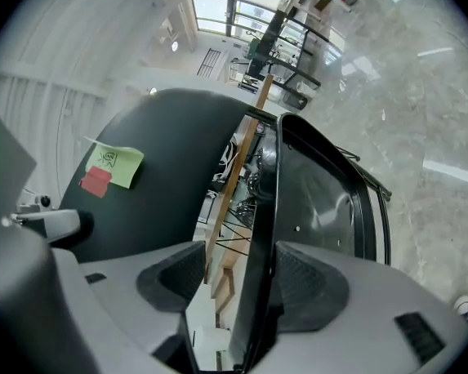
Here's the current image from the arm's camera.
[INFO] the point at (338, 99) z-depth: 0.8 m.
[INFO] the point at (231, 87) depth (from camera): 1.2 m.
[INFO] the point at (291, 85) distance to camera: 1.3 m.
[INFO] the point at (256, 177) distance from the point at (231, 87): 1.1 m.
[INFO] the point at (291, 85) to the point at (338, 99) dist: 0.8 m.
